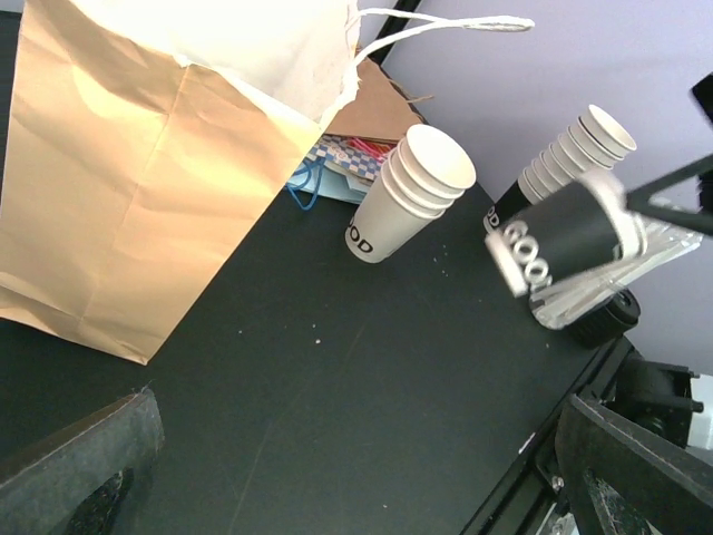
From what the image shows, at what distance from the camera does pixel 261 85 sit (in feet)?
1.266

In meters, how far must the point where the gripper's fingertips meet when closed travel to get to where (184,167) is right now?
0.149

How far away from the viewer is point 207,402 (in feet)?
1.172

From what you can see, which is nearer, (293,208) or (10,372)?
(10,372)

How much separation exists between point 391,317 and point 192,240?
0.320 m

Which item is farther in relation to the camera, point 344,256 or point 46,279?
point 344,256

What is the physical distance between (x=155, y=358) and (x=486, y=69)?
0.756 meters

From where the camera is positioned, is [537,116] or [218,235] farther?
[537,116]

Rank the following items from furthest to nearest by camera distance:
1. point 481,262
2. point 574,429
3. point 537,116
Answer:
point 537,116
point 481,262
point 574,429

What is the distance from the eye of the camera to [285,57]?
0.366 meters

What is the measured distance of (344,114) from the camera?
619 millimetres

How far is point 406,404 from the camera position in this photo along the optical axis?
1.496 feet

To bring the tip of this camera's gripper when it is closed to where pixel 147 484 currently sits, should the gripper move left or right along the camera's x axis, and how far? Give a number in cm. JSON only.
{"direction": "left", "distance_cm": 4.4}

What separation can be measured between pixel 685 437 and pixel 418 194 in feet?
1.190

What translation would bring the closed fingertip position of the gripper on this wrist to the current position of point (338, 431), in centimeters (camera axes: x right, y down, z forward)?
(-1.9, 11.5, 30.5)

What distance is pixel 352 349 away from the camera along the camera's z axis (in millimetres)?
462

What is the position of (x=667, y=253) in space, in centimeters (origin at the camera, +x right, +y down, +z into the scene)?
(38.0, -2.1, 52.9)

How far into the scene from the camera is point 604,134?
57.7cm

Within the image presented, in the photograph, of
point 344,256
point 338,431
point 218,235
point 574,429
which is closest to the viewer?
point 574,429

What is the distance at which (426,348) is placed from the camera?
0.515 m

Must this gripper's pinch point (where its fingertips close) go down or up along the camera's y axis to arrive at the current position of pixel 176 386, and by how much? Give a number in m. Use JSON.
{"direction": "down", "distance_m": 0.060}

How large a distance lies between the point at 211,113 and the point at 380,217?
32.5cm

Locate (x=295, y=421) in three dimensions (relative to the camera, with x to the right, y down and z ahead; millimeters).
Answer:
(-55, 133, 385)

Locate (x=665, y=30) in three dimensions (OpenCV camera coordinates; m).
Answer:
(0.449, -0.350, 0.631)

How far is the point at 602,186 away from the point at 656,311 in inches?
20.15

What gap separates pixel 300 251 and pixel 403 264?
0.491 feet

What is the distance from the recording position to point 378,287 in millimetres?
532
